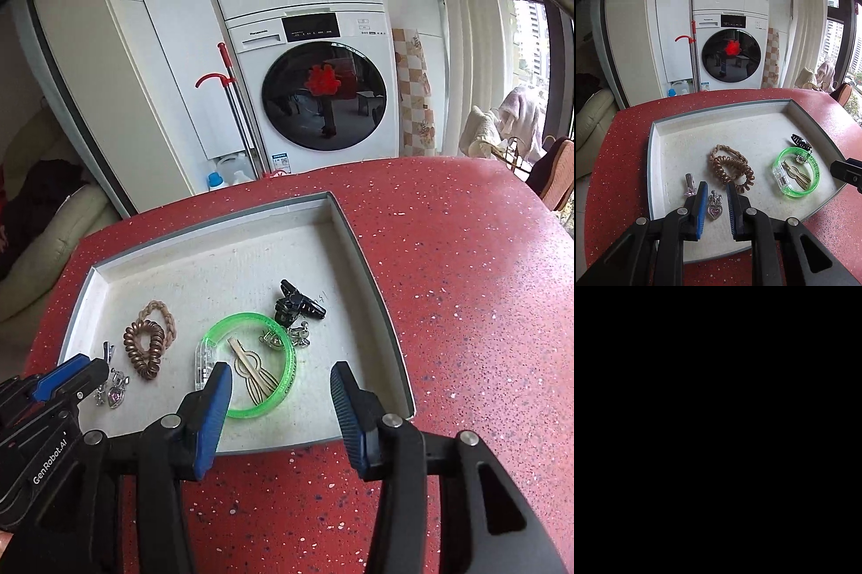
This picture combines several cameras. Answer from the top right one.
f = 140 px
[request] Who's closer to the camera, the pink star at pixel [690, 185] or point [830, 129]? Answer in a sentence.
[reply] Measured from the camera, the closer of the pink star at pixel [690, 185] and point [830, 129] is the pink star at pixel [690, 185].
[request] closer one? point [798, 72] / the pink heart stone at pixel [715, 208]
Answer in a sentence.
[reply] Between point [798, 72] and the pink heart stone at pixel [715, 208], the one closer to the camera is the pink heart stone at pixel [715, 208].
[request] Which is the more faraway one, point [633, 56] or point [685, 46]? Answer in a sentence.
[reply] Depth comparison of point [633, 56] and point [685, 46]: the farther is point [685, 46].
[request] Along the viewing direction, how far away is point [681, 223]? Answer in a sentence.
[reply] The range from the camera to point [681, 223] is 65 mm.
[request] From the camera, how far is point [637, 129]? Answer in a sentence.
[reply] The z-distance from the camera to point [637, 129] is 258 mm.
